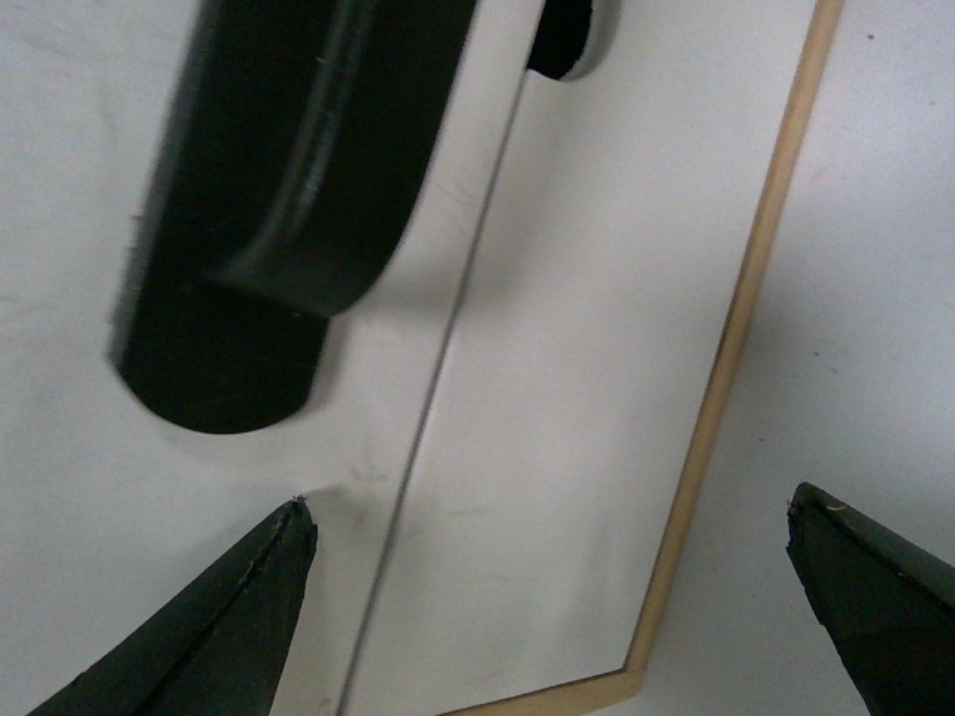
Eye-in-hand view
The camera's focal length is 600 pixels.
### Distance of the handle @ <285, 179> from the lens?
In this image, the depth of the handle @ <285, 179> is roughly 0.066 metres.

### For a straight-on approach to the handle @ <285, 179>, what lateral and vertical repositioning does the gripper need first?
To center the handle @ <285, 179> on the tool axis, the gripper moves 0.030 metres to the left and 0.054 metres up.

